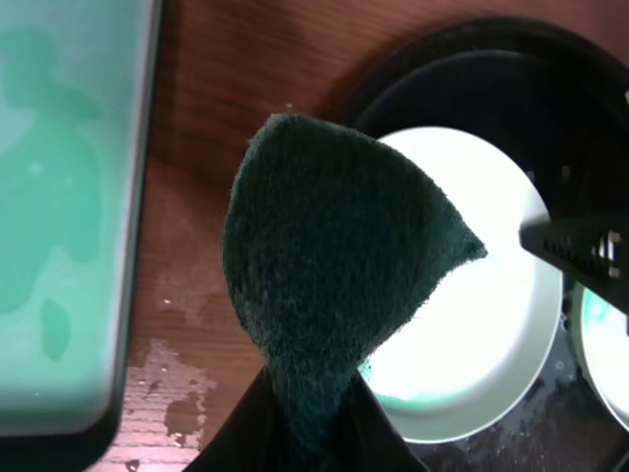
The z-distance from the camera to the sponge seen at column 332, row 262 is 7.7 centimetres.
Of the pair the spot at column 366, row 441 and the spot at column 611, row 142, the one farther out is the spot at column 611, row 142.
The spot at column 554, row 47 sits 30.2 centimetres from the camera.
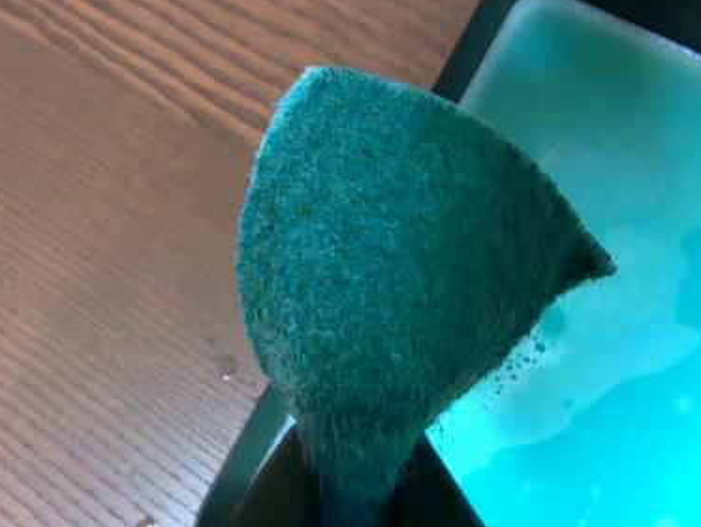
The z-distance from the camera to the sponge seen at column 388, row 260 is 7.4 centimetres.
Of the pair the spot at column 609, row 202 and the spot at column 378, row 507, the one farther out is the spot at column 609, row 202.
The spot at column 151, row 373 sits 25.0 centimetres from the camera.
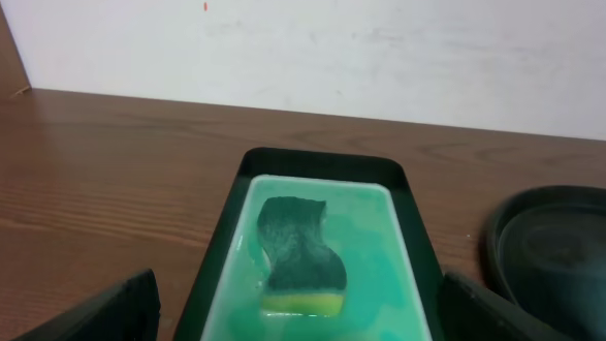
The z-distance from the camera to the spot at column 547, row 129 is 59.6 centimetres.
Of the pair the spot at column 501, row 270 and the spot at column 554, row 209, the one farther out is the spot at column 554, row 209.
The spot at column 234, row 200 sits 37.1 centimetres from the camera.
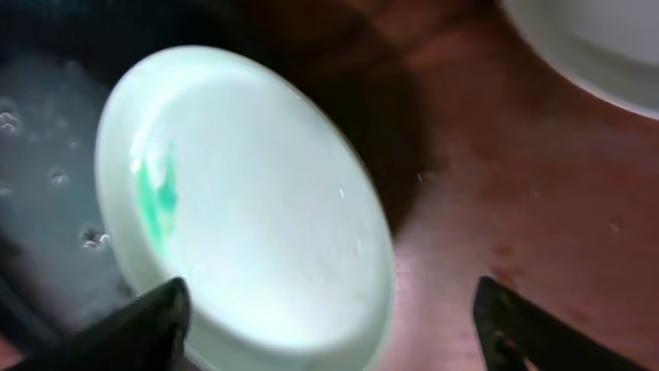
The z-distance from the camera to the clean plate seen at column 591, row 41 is 12.2 centimetres.
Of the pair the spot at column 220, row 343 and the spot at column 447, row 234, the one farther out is the spot at column 220, row 343.
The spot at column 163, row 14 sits 17.5 centimetres from the camera.
